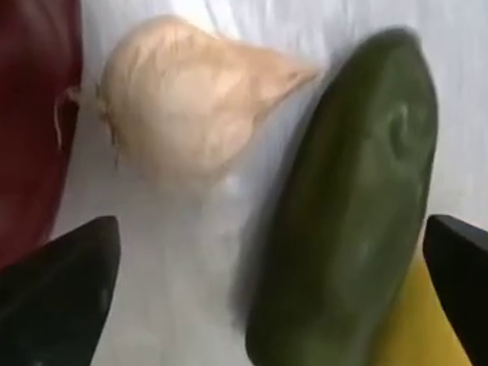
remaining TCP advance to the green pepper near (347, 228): 0.034 m
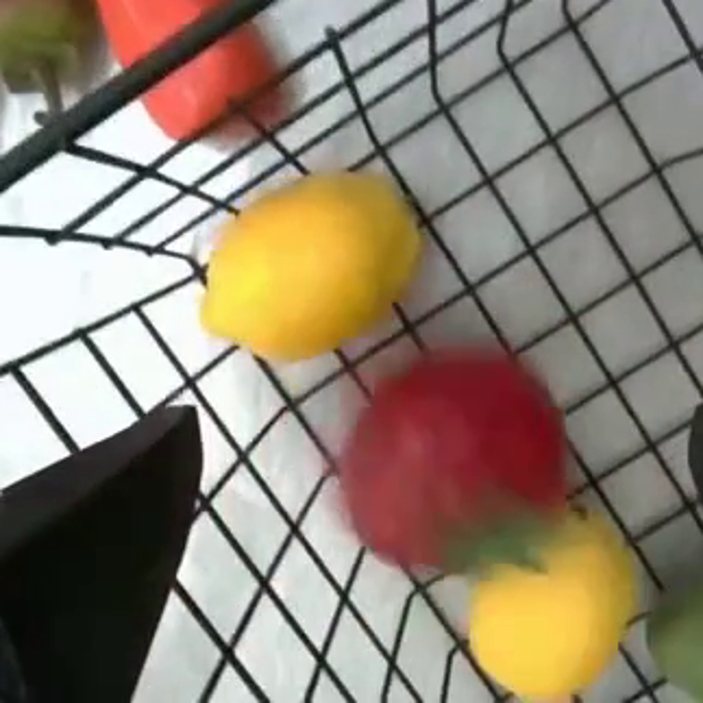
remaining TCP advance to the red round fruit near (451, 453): 0.054 m
